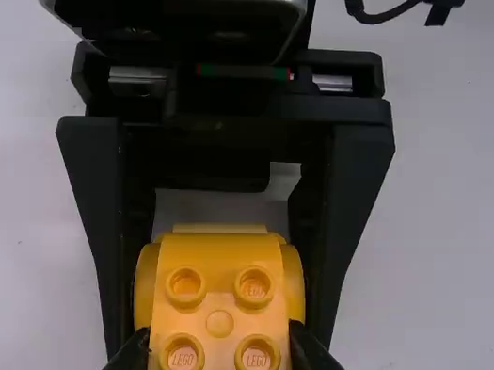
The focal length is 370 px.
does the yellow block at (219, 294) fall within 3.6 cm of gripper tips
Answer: yes
